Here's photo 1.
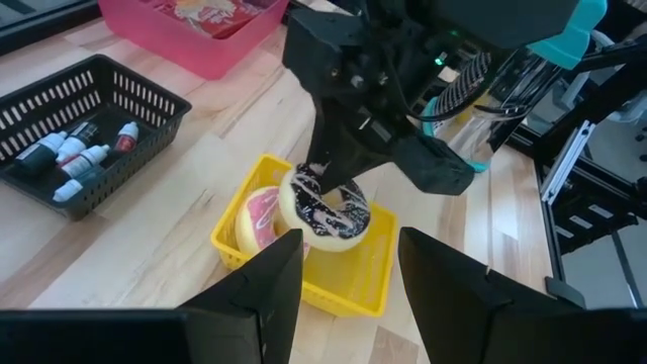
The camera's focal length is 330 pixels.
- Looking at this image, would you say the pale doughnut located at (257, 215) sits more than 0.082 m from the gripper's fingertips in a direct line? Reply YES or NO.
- YES
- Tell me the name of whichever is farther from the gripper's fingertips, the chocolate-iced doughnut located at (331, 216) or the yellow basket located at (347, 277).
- The yellow basket
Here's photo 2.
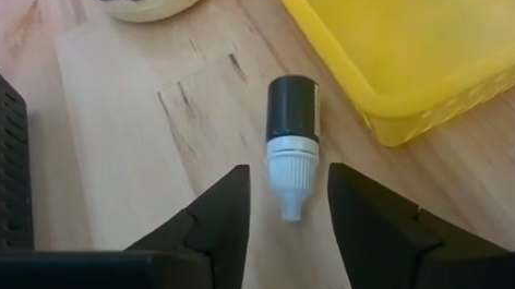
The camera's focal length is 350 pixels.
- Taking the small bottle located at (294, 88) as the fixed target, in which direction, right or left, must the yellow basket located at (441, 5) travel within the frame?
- Left
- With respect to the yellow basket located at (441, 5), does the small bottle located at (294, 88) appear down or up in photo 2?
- Down
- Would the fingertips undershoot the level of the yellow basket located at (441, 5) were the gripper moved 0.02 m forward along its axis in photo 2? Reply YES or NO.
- YES
